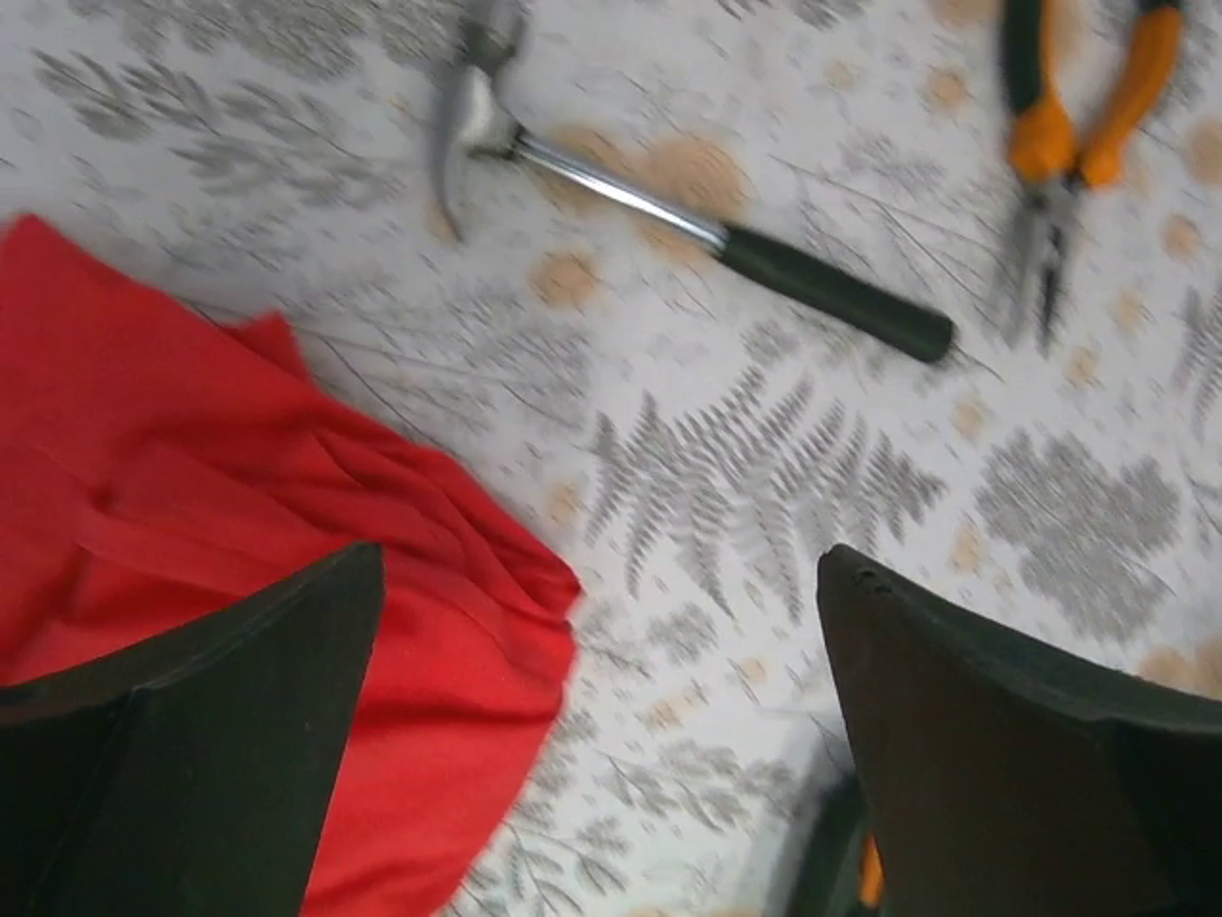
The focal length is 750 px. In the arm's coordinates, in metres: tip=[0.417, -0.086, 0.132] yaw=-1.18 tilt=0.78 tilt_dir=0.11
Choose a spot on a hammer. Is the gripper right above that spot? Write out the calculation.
Hammer: pixel (669, 213)
Going straight down, the gripper lands at: (511, 477)
Error right in the picture: about 0.055 m
Error up in the picture: about 0.093 m
Picture right, in the arm's axes = (cos(yaw), sin(yaw)) = (cos(-1.18), sin(-1.18)) = (0.381, -0.925)
Picture up, in the arm's axes = (-sin(yaw), cos(yaw)) = (0.925, 0.381)
Move = error right * picture right + error up * picture up = 0.055 * (0.381, -0.925) + 0.093 * (0.925, 0.381) = (0.107, -0.015) m
Goal = tip + move = (0.417, -0.086) + (0.107, -0.015) = (0.524, -0.101) m
Length of the move = sqrt(0.107^2 + (-0.015)^2) = 0.108 m
Lined up (within 0.02 m)? 0.108 >= 0.02, so no
